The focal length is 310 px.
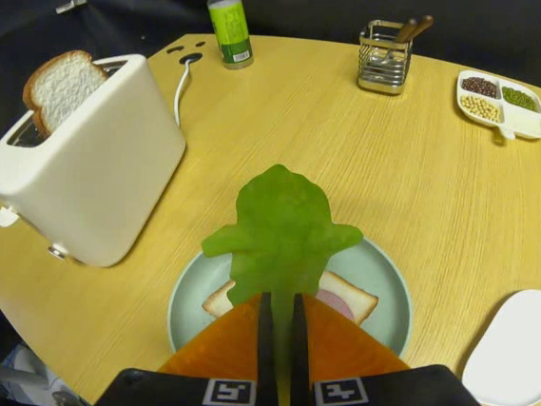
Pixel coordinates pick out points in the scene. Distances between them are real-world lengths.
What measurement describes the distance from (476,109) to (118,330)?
548 mm

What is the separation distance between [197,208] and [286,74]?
33.1cm

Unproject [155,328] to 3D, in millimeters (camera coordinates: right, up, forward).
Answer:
(-110, -139, 262)

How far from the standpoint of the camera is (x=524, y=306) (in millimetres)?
206

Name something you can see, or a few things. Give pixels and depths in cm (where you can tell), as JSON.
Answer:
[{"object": "empty white tray", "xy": [531, 351]}, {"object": "pale green plate", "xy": [387, 294], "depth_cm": 24.0}, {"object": "white toaster", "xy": [91, 164], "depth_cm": 24.2}, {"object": "leafy greens", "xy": [280, 232]}, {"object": "green-labelled bottle", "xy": [229, 21], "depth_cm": 44.6}, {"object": "wire utensil holder", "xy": [385, 56]}]

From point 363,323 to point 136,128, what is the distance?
0.296m

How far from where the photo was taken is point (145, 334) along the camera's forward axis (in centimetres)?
25.9

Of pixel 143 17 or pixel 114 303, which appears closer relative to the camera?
pixel 114 303

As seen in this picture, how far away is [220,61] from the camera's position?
1.922 feet

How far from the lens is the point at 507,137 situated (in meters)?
0.319

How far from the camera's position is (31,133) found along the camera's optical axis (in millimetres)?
240

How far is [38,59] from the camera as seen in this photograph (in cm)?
61.5

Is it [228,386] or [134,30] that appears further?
[134,30]

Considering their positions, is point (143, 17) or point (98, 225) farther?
point (143, 17)

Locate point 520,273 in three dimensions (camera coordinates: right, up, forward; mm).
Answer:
(249, -91, 233)

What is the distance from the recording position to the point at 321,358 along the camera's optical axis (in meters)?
0.092

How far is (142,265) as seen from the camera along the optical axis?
0.310 metres

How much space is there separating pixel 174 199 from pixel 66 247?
14.8 centimetres
